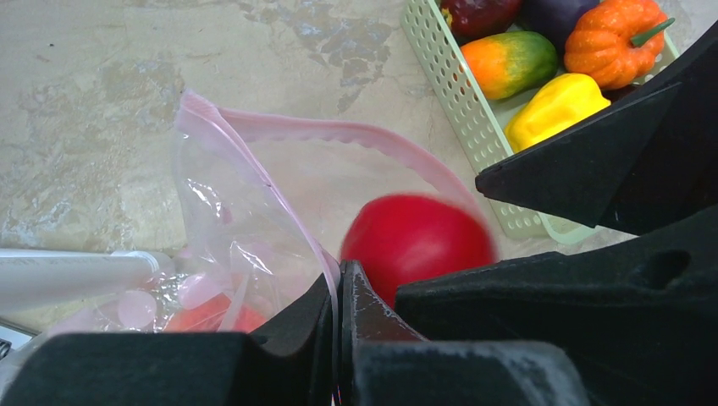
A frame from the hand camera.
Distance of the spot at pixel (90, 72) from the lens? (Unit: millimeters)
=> 347 mm
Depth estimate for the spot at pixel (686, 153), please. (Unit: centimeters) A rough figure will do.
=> 13 cm
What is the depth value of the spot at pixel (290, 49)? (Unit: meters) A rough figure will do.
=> 0.38 m
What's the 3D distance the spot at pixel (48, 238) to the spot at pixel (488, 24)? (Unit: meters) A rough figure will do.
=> 0.46 m
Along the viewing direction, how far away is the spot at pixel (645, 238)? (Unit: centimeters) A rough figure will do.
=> 7 cm
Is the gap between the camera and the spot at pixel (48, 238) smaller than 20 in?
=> yes
